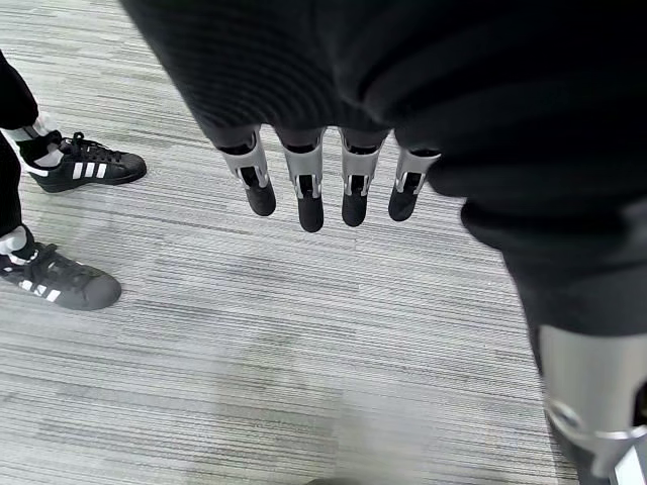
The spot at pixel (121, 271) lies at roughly 640 millimetres from the camera.
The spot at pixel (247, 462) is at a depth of 506 millimetres.
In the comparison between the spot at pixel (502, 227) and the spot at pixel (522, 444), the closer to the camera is the spot at pixel (502, 227).
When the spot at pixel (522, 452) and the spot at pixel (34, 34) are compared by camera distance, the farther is the spot at pixel (34, 34).
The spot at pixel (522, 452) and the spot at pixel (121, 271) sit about 821 millimetres from each other.
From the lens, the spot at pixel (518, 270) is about 70 millimetres away.
